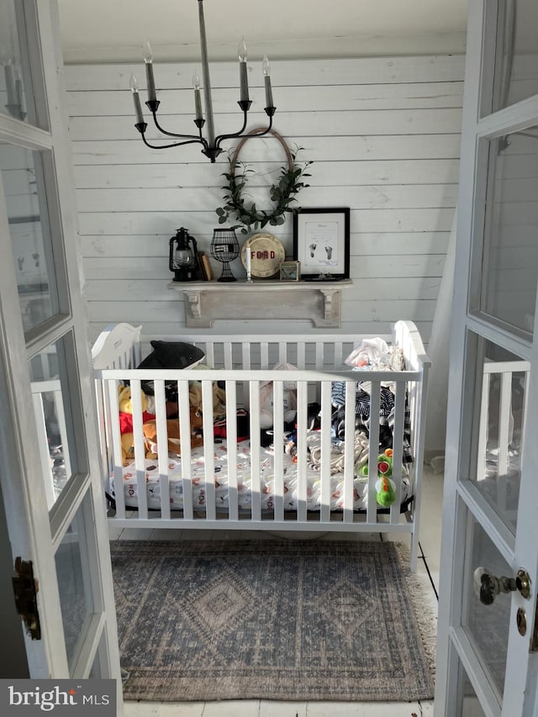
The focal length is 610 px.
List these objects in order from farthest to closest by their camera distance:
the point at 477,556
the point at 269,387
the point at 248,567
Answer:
the point at 269,387 > the point at 248,567 > the point at 477,556

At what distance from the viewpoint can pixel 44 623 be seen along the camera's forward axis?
35.9 inches

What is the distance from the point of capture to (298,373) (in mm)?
2426

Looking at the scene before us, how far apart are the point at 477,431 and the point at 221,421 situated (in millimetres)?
1946

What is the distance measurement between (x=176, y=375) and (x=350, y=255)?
1269 mm

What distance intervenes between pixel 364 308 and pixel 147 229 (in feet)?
4.08

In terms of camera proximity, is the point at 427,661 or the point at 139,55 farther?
the point at 139,55

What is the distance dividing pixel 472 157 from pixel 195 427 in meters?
2.17

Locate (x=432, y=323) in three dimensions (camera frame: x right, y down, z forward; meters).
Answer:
(0.91, -0.20, 3.43)

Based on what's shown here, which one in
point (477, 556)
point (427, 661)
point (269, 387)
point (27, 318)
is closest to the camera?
point (27, 318)

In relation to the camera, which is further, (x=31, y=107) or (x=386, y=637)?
(x=386, y=637)

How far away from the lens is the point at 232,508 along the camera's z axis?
2.57 m

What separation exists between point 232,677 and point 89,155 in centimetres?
247

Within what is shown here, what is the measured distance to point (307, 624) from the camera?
2.22 meters

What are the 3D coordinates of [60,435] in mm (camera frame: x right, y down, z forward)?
(-375, 139, 1103)

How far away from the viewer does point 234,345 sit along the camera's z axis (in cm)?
358

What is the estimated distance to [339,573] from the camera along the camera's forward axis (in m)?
2.54

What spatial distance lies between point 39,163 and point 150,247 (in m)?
2.29

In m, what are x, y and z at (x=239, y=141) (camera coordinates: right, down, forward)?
(-0.15, -1.09, 3.08)

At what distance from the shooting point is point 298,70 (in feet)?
9.60

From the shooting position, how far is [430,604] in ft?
7.70

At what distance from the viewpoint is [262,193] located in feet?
10.4

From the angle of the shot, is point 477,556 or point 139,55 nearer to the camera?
point 477,556
